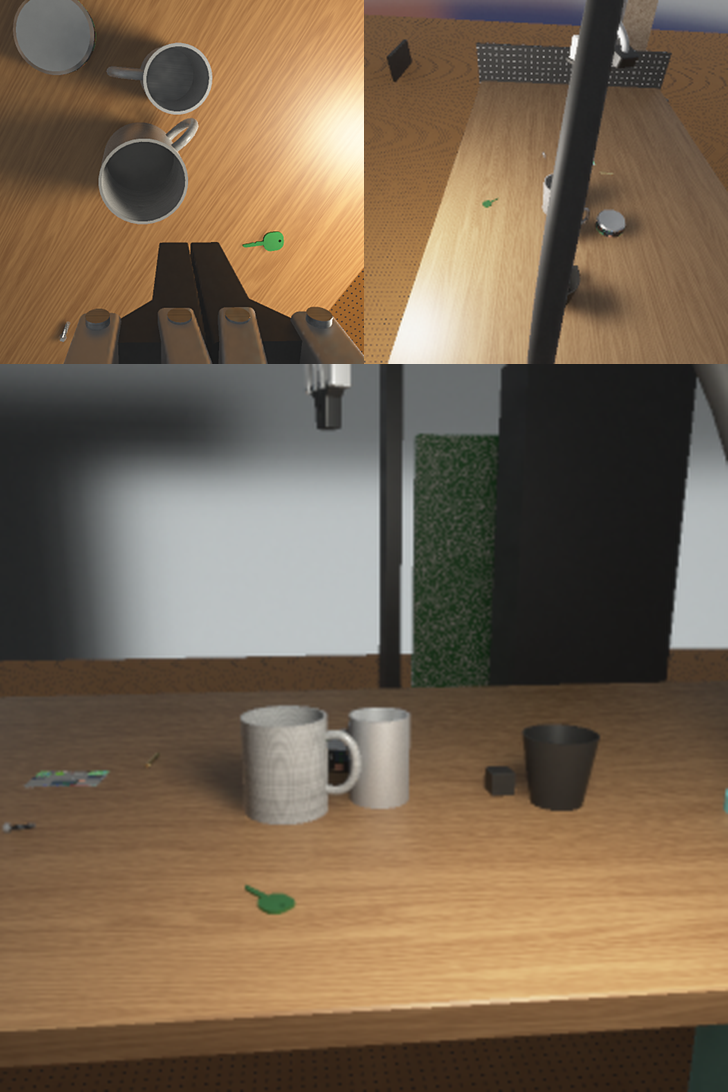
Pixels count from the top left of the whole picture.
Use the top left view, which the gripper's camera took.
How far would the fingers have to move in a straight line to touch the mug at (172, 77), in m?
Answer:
0.391 m.
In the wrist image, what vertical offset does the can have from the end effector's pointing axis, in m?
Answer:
0.087 m up.
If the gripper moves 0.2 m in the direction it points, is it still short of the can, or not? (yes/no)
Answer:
Yes.
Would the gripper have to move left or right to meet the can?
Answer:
Left.
